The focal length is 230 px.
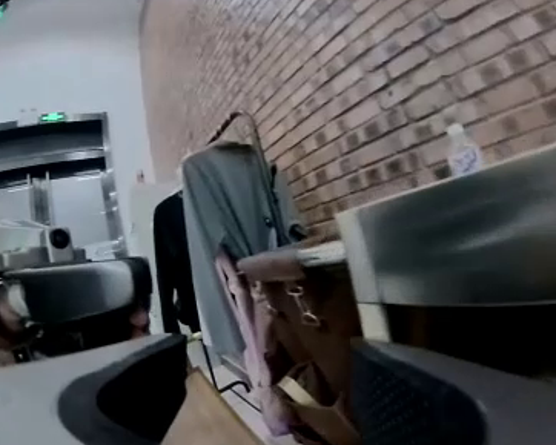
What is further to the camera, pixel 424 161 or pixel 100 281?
pixel 424 161

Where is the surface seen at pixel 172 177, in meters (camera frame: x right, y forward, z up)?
(-1.031, 2.128, 0.449)

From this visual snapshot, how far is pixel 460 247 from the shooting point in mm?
116

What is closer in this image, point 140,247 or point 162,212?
point 162,212

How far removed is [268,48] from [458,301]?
1.080 m

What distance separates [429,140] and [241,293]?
0.575 metres

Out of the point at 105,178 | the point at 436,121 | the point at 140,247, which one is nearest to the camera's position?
the point at 436,121

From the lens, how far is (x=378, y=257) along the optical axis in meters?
0.163

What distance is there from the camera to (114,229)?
2539 millimetres

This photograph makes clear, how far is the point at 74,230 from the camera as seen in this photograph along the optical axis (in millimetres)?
2262

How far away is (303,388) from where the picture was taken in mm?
278

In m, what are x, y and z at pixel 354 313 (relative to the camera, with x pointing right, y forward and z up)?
(0.080, 0.227, -0.095)

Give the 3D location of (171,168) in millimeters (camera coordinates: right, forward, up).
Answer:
(-1044, 2113, 540)

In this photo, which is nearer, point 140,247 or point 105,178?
point 140,247

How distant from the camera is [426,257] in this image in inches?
5.28

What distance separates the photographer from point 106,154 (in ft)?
8.026

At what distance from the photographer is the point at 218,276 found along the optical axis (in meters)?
0.522

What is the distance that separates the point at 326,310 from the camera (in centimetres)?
25.5

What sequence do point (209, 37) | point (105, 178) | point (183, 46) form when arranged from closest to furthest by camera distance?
1. point (209, 37)
2. point (183, 46)
3. point (105, 178)

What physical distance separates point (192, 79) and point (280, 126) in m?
1.058

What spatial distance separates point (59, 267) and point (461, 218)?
222 mm

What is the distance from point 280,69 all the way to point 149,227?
1.727m

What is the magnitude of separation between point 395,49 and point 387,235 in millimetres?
625
